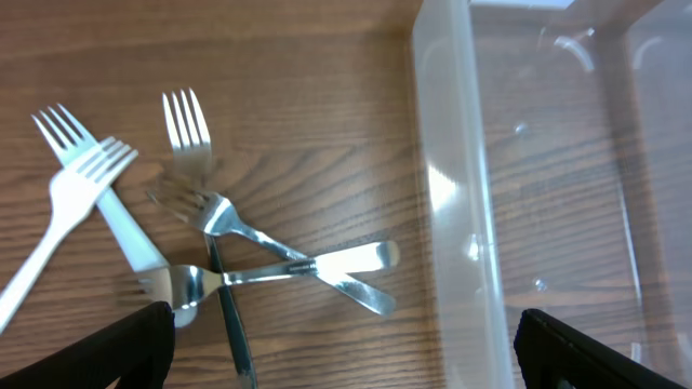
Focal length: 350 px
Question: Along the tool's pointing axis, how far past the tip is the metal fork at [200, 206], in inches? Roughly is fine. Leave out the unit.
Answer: 5

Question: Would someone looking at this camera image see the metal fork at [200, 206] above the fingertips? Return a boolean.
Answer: True

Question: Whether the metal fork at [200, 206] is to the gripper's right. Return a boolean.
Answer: False

